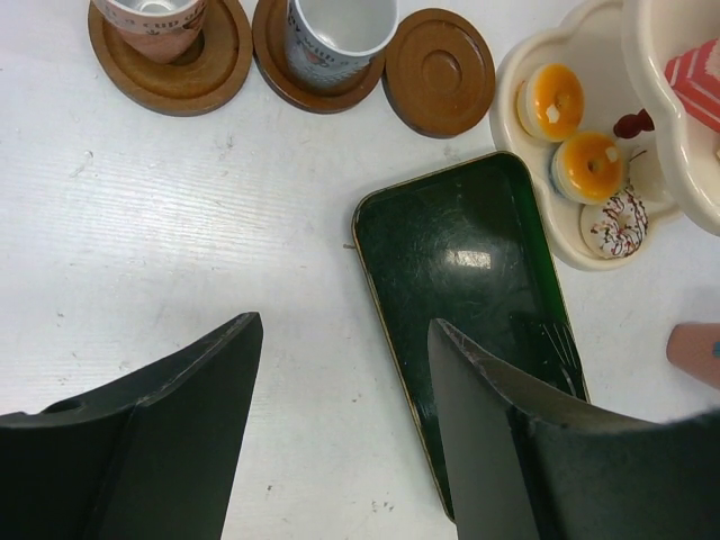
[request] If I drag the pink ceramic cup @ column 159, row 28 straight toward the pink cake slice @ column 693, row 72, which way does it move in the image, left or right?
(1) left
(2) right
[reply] (2)
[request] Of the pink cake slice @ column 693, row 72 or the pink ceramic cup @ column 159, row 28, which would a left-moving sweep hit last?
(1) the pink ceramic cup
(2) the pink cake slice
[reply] (1)
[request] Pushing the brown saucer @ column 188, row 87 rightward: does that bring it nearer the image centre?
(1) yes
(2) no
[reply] (1)
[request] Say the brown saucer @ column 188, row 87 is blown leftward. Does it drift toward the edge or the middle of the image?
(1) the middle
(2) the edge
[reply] (2)
